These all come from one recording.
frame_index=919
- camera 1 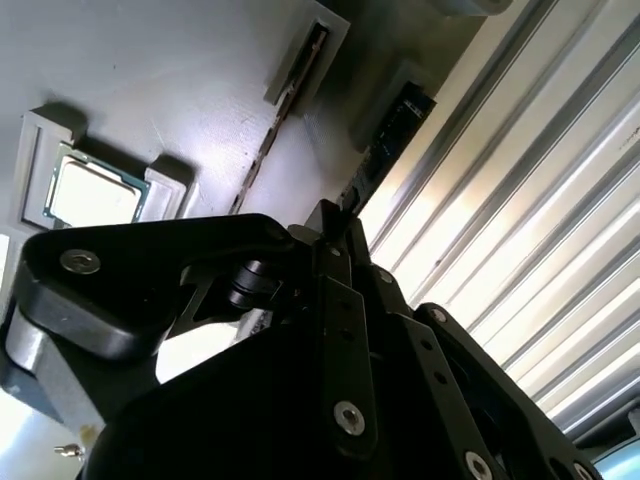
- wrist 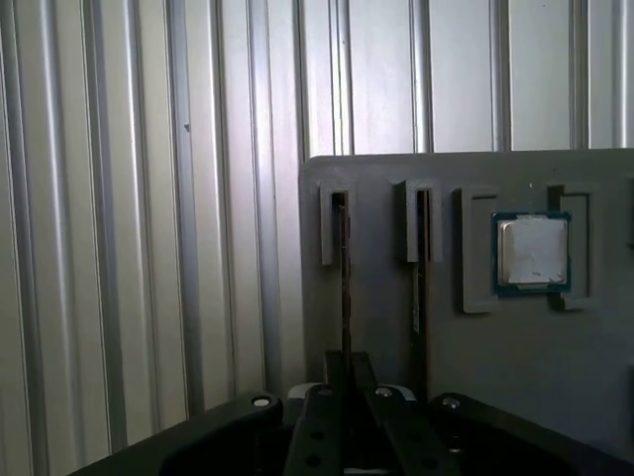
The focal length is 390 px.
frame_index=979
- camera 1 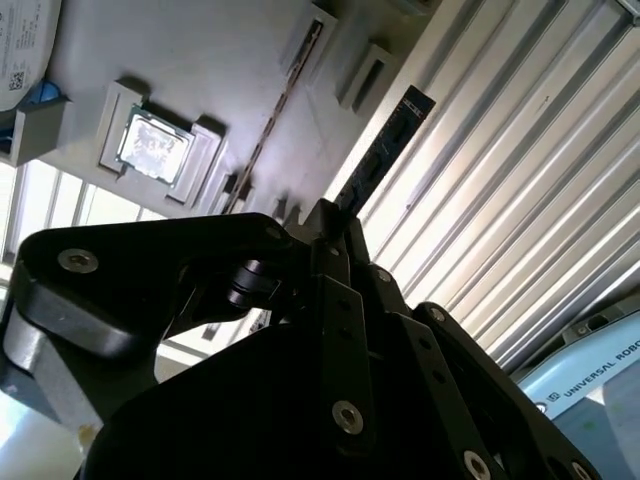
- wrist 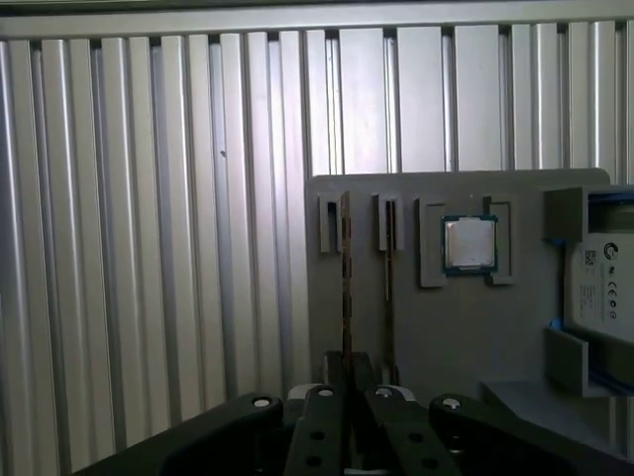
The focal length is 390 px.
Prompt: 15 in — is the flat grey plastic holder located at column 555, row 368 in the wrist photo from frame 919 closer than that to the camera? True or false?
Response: true

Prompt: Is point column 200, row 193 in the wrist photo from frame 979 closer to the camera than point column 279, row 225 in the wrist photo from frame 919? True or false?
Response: false

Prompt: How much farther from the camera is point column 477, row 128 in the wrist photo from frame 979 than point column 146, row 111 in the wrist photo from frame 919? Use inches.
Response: 3.0 in

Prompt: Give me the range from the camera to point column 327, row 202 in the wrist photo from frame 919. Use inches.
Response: approximately 6.5 in

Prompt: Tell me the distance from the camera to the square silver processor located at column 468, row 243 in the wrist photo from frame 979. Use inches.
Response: approximately 9.9 in

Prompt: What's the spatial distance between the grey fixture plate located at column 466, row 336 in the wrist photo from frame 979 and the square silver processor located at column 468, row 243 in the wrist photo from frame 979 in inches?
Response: approximately 2.6 in

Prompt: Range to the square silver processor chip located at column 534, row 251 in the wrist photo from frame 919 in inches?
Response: approximately 6.9 in

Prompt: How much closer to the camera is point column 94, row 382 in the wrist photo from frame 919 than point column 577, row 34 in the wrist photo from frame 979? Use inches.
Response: 2.8 in

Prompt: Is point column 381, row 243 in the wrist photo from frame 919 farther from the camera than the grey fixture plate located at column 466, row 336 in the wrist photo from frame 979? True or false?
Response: false

